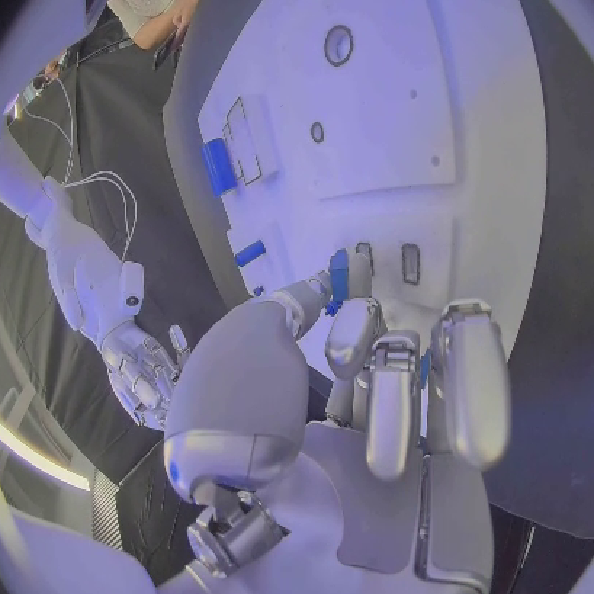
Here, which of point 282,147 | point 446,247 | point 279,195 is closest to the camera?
point 446,247

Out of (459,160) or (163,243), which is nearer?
(459,160)

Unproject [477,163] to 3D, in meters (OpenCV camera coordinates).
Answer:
(0.088, -0.057, 0.065)

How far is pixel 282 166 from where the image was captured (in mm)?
176

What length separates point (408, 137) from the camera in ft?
0.27

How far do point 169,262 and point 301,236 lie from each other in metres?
1.04

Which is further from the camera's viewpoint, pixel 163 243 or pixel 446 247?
pixel 163 243

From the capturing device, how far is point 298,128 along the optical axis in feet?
0.45

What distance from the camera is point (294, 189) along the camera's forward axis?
178 mm

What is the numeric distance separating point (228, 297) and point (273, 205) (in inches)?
17.99

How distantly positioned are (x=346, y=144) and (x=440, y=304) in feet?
0.34

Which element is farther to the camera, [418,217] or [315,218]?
[315,218]

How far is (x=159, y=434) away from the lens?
909 millimetres

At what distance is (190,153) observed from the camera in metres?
0.36

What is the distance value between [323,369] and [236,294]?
322 mm

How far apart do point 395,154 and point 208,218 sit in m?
0.45

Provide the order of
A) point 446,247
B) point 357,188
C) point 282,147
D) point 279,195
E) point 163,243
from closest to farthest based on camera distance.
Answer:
1. point 446,247
2. point 357,188
3. point 282,147
4. point 279,195
5. point 163,243

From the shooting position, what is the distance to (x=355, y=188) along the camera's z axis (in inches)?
4.87

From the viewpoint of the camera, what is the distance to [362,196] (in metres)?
0.13

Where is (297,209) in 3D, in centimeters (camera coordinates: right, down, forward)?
(-0.1, -6.9, 18.9)

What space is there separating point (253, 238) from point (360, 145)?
0.611 feet

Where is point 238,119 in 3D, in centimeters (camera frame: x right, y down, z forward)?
(-6.0, -13.9, 16.4)

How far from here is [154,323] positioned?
0.97 meters
